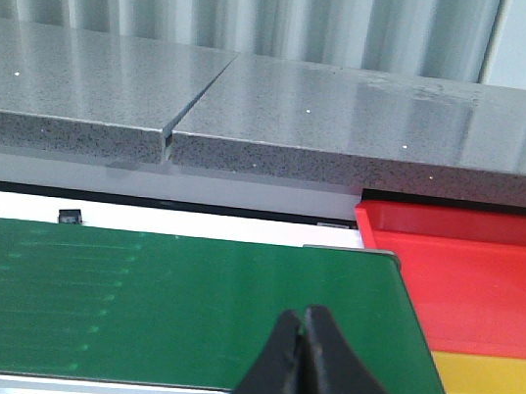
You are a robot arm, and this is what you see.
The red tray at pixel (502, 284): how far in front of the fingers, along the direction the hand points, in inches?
About 13.5 inches
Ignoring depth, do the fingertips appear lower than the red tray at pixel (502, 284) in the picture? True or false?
True
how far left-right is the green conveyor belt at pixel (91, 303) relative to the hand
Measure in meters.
0.129 meters left
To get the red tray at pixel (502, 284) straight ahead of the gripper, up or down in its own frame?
Down
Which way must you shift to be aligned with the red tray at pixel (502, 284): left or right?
Right
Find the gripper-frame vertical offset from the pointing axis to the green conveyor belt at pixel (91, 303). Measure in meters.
0.081 meters down
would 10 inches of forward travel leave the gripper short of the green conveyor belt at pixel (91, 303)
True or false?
False
